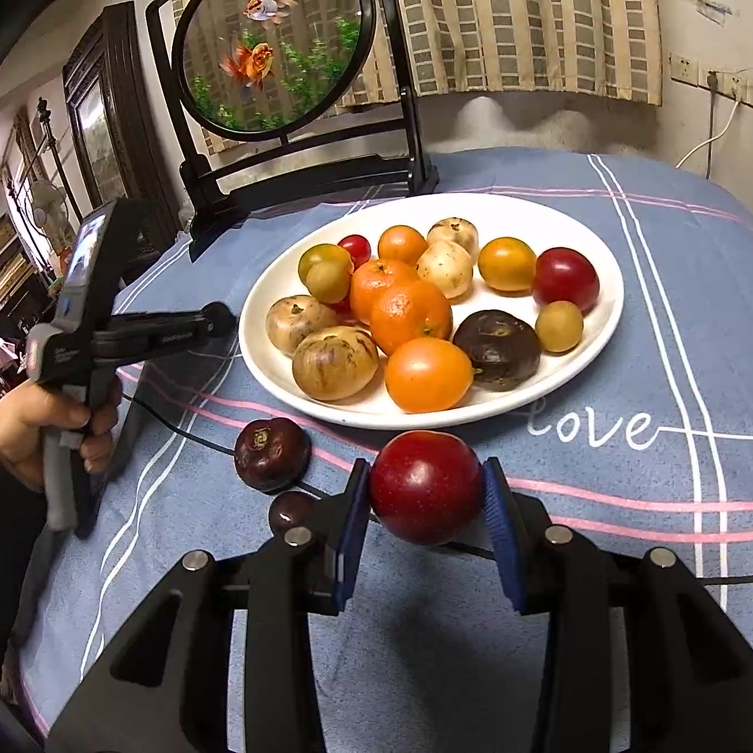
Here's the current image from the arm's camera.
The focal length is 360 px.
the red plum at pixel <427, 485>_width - 0.04m
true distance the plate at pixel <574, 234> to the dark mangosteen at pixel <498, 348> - 0.14m
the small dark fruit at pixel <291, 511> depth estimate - 0.13m
